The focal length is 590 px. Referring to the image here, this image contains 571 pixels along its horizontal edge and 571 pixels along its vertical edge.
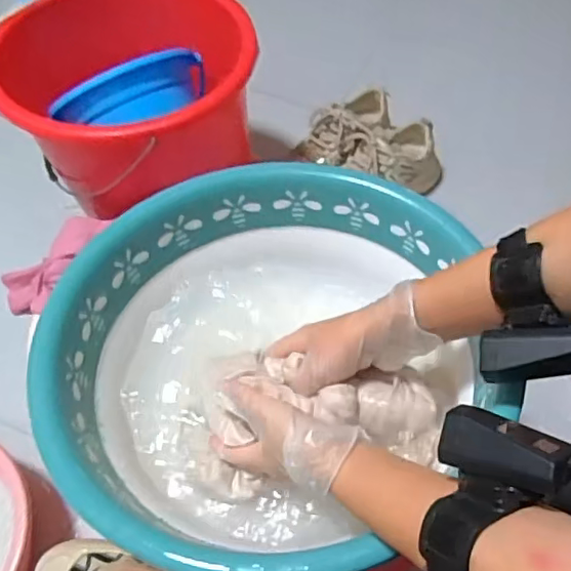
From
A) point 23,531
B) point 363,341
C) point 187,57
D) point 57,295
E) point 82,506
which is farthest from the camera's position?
point 187,57

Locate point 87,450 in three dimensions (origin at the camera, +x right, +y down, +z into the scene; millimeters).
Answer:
(-145, 127, 441)

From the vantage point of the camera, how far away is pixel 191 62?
0.907 m

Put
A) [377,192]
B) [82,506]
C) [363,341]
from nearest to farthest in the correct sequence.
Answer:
[82,506]
[363,341]
[377,192]

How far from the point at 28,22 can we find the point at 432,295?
2.464 feet

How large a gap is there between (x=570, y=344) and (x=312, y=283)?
310mm

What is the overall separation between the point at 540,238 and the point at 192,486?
1.134ft

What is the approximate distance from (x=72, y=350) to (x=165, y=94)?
17.84 inches

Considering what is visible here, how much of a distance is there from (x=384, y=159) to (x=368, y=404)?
2.033ft

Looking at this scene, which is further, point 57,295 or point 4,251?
point 4,251

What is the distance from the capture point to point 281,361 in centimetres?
51.3

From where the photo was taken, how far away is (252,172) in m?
0.576

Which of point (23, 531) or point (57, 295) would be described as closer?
point (57, 295)

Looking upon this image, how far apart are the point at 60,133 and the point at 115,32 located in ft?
0.853

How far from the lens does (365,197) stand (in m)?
0.564

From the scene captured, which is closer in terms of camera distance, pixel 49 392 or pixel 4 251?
pixel 49 392

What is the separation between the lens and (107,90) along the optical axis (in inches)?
32.57

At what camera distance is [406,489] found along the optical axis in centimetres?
32.8

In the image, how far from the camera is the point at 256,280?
2.018 feet

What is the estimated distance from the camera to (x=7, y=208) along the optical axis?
1.173m

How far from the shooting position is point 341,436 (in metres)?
0.384

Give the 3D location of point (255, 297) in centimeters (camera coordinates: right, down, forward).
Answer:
(-2.6, 1.9, 61.3)

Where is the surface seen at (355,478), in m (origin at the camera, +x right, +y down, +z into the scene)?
(0.045, 0.123, 0.352)
